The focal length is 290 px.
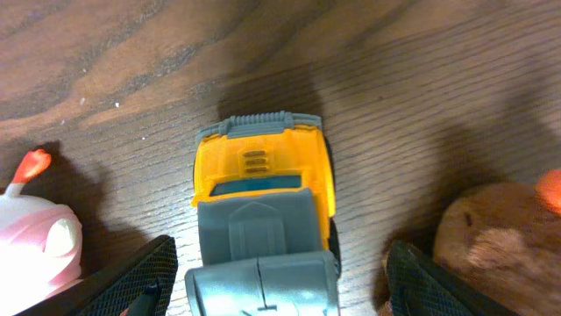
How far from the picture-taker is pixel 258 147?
0.344 feet

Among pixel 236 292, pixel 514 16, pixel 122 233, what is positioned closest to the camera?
pixel 236 292

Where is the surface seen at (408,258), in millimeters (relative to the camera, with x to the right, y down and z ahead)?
(37, 29, 80)

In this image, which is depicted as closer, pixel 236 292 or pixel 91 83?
pixel 236 292

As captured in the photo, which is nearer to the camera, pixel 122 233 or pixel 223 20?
pixel 223 20

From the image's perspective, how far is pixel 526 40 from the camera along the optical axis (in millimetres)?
138

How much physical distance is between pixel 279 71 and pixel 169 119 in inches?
2.45

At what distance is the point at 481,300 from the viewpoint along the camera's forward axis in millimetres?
58

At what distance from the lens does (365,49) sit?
140mm

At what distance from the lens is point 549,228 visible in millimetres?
110

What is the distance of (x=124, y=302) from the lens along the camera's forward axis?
0.219 ft

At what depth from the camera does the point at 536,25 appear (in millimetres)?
137

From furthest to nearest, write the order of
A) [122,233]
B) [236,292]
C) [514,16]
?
[122,233] → [514,16] → [236,292]

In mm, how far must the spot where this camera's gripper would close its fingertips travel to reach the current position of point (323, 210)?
23

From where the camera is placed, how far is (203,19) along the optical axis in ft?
0.452

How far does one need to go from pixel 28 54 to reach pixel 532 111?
259mm

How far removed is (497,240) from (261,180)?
0.096m

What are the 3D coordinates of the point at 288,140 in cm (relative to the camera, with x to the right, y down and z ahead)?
(0.4, -0.6, 10.6)

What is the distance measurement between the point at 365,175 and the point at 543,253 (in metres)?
0.076

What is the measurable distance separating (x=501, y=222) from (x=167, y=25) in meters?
0.174

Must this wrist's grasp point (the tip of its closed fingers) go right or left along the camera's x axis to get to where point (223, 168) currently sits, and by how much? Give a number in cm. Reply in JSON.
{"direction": "left", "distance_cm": 2.0}

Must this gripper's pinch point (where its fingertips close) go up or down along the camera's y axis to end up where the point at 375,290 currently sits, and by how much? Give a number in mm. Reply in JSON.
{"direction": "down", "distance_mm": 45}

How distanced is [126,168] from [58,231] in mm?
42

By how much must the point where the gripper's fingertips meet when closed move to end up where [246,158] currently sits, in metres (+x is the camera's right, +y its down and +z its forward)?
(-0.011, -0.034, 0.009)

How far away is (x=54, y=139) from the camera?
15.2cm

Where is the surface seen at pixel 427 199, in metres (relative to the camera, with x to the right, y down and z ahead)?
(0.083, 0.024, 0.157)

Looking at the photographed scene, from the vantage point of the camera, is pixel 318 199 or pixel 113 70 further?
pixel 113 70
